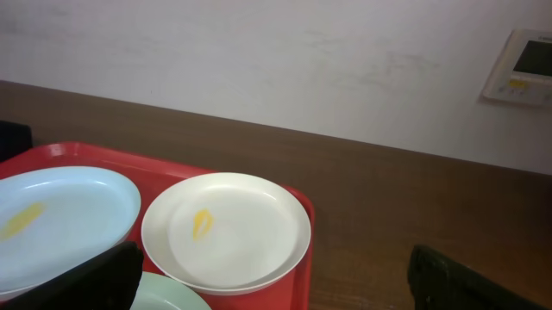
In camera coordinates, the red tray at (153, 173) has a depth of 0.413 m.
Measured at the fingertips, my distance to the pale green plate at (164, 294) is 0.197 m.
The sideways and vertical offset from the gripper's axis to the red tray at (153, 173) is 0.179 m left and 0.127 m down.
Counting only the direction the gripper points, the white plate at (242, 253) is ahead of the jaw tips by 0.161 m.
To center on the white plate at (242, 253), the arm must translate left.
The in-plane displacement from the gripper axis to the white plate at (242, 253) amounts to 0.035 m left and 0.155 m down.
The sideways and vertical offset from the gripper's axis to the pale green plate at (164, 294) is 0.096 m left and 0.142 m down.
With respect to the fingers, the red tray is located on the left.
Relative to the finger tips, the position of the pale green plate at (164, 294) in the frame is lower.
